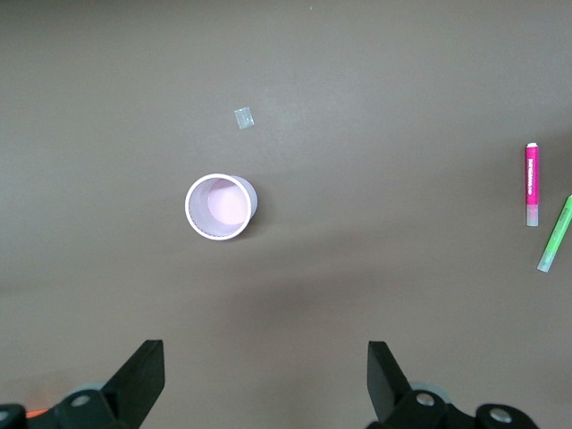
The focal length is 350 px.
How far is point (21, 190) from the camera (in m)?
0.563
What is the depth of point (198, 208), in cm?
50.6
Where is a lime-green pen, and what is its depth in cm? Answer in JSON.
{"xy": [547, 256], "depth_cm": 56.0}
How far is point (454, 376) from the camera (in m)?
0.596
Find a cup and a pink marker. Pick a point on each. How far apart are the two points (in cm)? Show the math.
Cup: pixel (221, 201), depth ≈ 55.5 cm
Pink marker: pixel (533, 178), depth ≈ 54.3 cm
Offset across the image ≈ 49.6 cm
Depth offset = 55.5 - 54.3 = 1.2 cm
Straight-line distance = √(offset across the image² + depth offset²) = √(49.6² + 1.2²) = 49.6 cm
